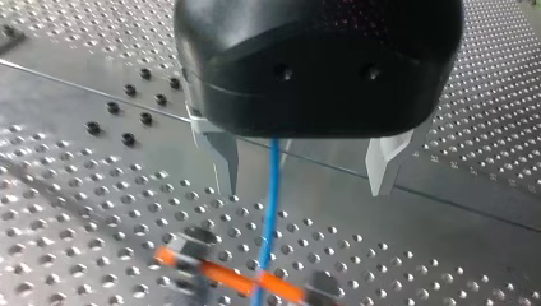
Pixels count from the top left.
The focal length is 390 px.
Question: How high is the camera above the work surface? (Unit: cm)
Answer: approx. 23 cm

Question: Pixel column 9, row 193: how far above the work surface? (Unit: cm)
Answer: approx. 0 cm

